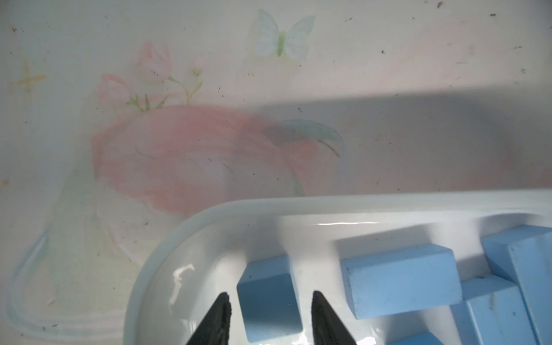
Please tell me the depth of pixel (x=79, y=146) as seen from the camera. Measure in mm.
around 144 millimeters
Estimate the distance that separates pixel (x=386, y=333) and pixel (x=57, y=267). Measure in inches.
around 9.3 inches
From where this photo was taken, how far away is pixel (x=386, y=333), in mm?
around 125 millimeters
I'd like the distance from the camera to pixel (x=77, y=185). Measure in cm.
around 14.3 centimeters
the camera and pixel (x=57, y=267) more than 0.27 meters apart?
no
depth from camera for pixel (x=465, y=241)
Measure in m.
around 0.122 meters
